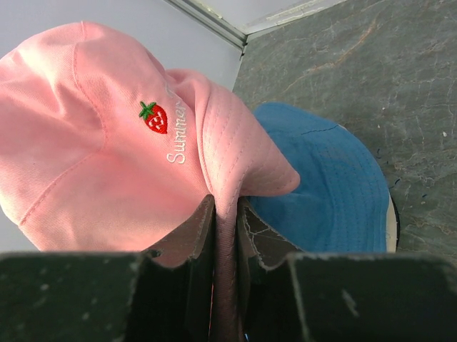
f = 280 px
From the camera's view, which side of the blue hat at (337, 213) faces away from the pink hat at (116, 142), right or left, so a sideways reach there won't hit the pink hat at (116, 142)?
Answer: Right
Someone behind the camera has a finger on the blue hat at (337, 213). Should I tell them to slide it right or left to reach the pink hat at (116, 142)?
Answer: Left
